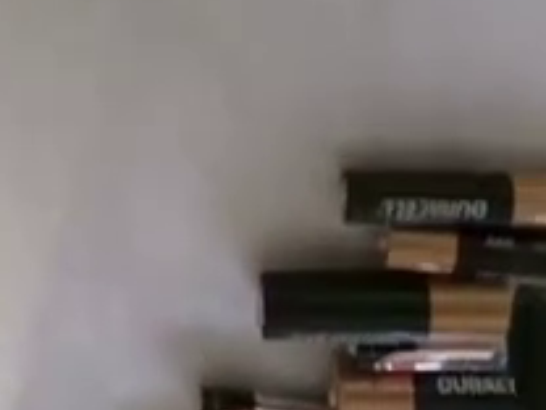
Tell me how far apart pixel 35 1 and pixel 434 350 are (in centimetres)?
10.6

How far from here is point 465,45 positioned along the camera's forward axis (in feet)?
0.51

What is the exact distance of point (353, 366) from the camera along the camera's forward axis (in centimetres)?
19.0

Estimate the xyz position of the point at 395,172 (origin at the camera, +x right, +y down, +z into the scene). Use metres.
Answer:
(0.023, -0.006, 0.166)

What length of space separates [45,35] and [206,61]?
0.03m

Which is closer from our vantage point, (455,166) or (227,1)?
(227,1)

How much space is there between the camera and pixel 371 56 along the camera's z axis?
0.16 m

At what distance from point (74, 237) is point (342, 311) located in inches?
2.25

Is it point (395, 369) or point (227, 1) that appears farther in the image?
point (395, 369)

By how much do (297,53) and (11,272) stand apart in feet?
0.26

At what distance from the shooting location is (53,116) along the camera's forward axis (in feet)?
0.53

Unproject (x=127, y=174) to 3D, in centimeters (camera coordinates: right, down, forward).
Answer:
(-3.0, -0.6, 16.9)

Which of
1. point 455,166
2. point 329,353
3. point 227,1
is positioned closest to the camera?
point 227,1

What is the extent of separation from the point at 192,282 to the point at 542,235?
7.1 centimetres

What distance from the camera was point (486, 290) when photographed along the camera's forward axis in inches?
6.91

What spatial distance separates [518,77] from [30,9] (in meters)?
0.09

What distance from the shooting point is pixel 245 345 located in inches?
7.66

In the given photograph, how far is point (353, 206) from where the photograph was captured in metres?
0.17

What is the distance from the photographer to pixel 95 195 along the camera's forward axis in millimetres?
171

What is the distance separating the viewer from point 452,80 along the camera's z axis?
16.0 cm

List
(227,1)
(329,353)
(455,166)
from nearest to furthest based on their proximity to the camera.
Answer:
(227,1)
(455,166)
(329,353)

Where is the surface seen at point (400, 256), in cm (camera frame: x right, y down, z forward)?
(2.4, 1.0, 17.0)
